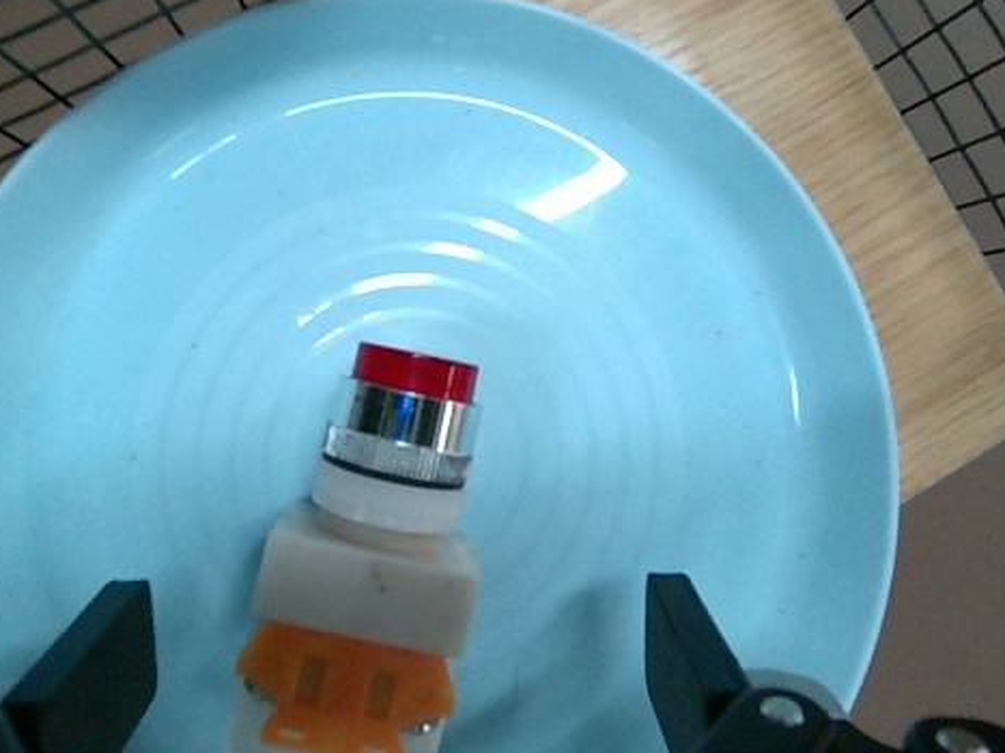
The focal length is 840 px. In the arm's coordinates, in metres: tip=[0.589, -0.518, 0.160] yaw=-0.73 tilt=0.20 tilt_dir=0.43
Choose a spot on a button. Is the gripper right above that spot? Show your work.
Button: at (386, 541)
Where the gripper would land: (404, 595)
Offset right in the image: about -0.004 m
Offset up in the image: about 0.012 m
Image right, in the arm's axes = (cos(yaw), sin(yaw)) = (cos(-0.73), sin(-0.73)) = (0.745, -0.667)
Image up, in the arm's axes = (-sin(yaw), cos(yaw)) = (0.667, 0.745)
Move = offset right * image right + offset up * image up = -0.004 * (0.745, -0.667) + 0.012 * (0.667, 0.745) = (0.005, 0.012) m
New position = tip + move = (0.589, -0.518) + (0.005, 0.012) = (0.594, -0.506) m
Distance to move = sqrt(0.005^2 + 0.012^2) = 0.013 m
Lined up (within 0.02 m)? 0.013 < 0.02, so yes
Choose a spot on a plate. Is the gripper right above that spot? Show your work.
Plate: at (63, 401)
Where the gripper would land: (404, 595)
Offset right in the image: about -0.070 m
Offset up in the image: about 0.039 m
Image right, in the arm's axes = (cos(yaw), sin(yaw)) = (cos(-0.73), sin(-0.73)) = (0.745, -0.667)
Image up, in the arm's axes = (-sin(yaw), cos(yaw)) = (0.667, 0.745)
Move = offset right * image right + offset up * image up = -0.070 * (0.745, -0.667) + 0.039 * (0.667, 0.745) = (-0.026, 0.076) m
New position = tip + move = (0.589, -0.518) + (-0.026, 0.076) = (0.563, -0.442) m
Distance to move = sqrt((-0.026)^2 + 0.076^2) = 0.080 m
Lined up (within 0.02 m)? 0.080 >= 0.02, so no
